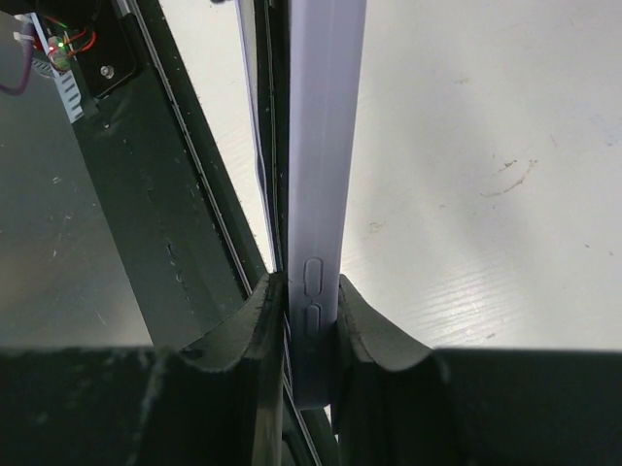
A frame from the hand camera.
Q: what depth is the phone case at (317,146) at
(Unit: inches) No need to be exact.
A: About 3 in.
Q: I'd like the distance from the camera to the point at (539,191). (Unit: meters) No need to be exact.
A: About 0.30 m.
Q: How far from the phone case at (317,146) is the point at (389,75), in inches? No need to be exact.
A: About 11 in.
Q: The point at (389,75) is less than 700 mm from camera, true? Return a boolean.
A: True
